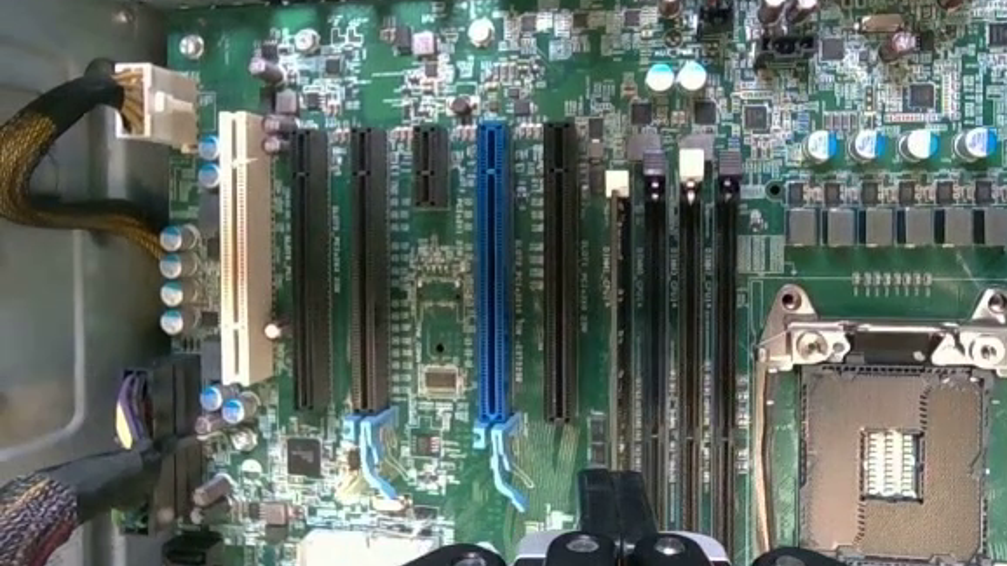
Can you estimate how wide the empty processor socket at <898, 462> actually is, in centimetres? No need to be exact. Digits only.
5
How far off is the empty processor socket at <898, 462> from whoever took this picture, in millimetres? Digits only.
197
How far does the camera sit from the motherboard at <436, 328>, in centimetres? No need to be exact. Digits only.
22
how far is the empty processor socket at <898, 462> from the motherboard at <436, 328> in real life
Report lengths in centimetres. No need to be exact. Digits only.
14
